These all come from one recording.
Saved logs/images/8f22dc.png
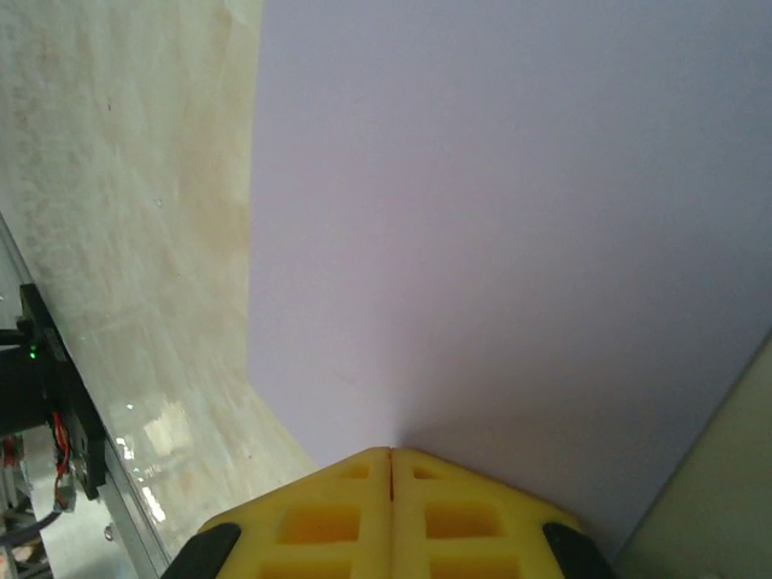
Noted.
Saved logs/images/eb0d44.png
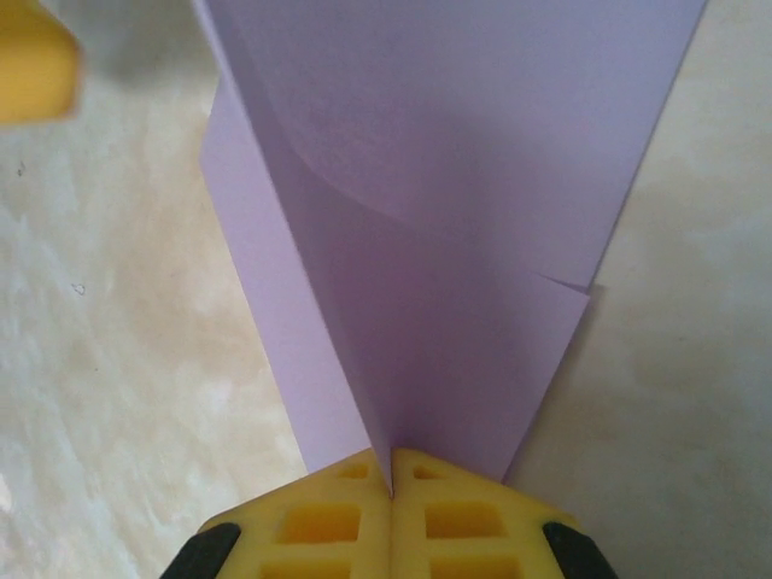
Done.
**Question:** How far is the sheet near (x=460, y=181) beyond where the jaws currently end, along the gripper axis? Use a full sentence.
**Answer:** Measured along the approach axis, the fingertips are short of the sheet near (x=460, y=181) by 0.7 in.

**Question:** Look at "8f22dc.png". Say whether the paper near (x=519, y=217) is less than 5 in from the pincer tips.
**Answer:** Yes

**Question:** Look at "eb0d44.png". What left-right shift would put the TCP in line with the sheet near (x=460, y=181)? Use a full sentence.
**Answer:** Centering the tool tip on the sheet near (x=460, y=181) calls for a sideways translation of 0.5 in to the right.

